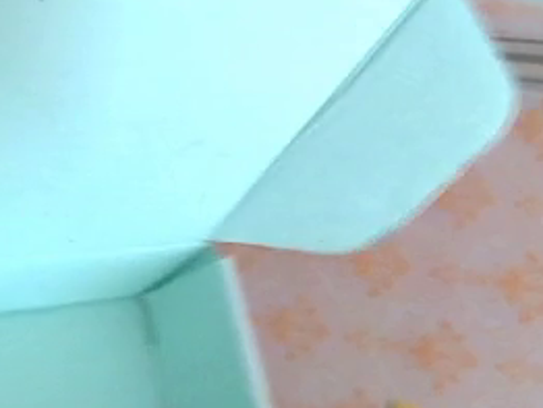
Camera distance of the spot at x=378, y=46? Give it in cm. ~17.8 cm
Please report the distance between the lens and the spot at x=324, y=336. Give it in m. ~0.729 m
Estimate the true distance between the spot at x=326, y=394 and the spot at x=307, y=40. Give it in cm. ~58.0 cm
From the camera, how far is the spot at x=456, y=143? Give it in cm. ~19.6 cm
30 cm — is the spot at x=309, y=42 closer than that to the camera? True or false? True
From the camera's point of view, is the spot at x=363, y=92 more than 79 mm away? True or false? True
